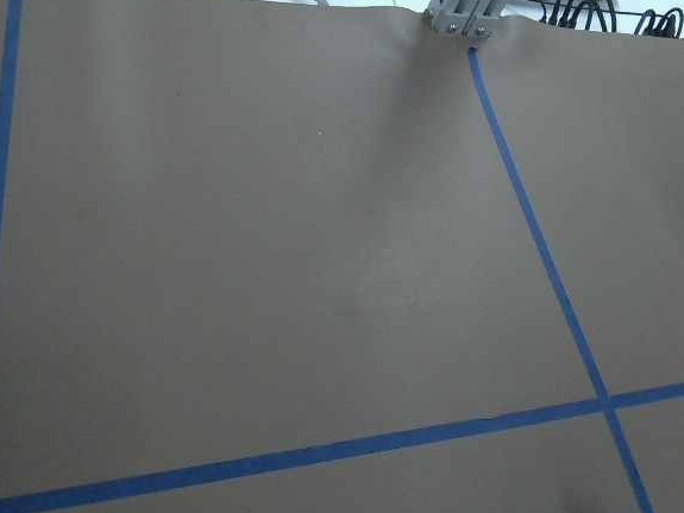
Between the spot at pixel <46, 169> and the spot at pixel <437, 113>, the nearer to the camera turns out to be the spot at pixel <46, 169>.
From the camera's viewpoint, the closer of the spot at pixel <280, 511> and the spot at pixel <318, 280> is the spot at pixel <280, 511>.
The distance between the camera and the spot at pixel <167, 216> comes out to 385 mm.
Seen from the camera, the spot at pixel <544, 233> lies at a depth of 462 mm.
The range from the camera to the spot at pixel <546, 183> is 489 mm.
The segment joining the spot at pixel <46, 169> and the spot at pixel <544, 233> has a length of 382 mm.
